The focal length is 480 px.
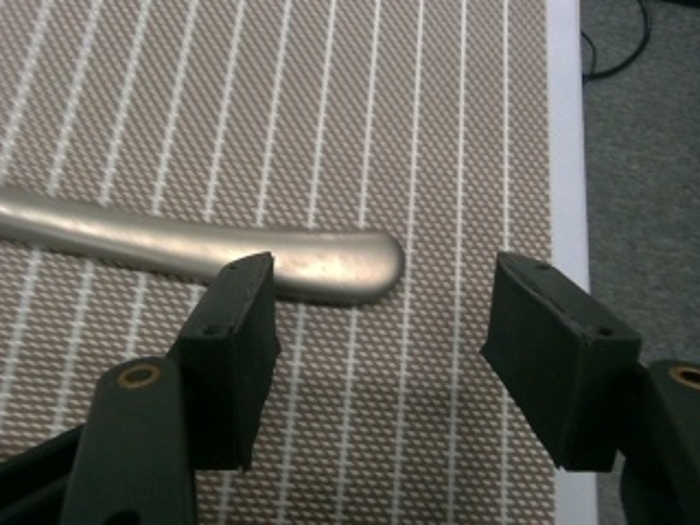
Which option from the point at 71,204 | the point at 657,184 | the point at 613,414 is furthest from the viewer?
the point at 657,184

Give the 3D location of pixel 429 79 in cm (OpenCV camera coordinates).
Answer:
(2.3, -5.2, 13.5)

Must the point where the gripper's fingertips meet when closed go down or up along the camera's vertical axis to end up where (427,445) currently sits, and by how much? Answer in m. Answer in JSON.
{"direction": "down", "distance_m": 0.037}

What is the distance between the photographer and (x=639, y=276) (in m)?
0.885

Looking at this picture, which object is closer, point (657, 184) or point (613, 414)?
point (613, 414)

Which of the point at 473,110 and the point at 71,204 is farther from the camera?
the point at 473,110

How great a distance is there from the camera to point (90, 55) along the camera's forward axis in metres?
0.125

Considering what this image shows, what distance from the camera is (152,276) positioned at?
0.372ft

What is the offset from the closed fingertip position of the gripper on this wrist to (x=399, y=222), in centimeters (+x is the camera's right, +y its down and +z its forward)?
(0.6, -1.7, 1.1)

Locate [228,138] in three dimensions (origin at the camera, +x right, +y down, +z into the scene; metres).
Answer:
(-0.032, -0.032, 0.124)

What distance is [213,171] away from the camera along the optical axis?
121 millimetres

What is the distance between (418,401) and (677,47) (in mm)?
1236

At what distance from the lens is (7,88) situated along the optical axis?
120 millimetres

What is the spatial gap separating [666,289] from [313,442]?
97.9 centimetres

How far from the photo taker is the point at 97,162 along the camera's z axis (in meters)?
0.118

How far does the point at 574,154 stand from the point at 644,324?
88.0 centimetres

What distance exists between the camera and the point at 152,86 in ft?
0.409

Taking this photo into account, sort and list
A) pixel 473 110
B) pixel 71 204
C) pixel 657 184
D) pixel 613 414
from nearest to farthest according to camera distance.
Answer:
pixel 613 414
pixel 71 204
pixel 473 110
pixel 657 184

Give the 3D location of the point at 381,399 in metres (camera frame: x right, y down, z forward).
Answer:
(0.007, 0.032, 0.113)

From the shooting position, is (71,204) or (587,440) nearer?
(587,440)

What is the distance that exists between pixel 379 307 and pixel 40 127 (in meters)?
0.097

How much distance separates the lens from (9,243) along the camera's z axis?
11.2cm

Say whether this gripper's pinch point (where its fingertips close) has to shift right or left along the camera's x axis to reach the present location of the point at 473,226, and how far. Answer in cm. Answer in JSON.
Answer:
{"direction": "right", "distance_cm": 2.6}

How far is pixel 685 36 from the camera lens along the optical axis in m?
1.027

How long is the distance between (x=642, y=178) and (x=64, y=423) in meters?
1.064

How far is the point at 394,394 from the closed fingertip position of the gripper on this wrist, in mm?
26

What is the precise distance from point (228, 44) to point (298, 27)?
2.0cm
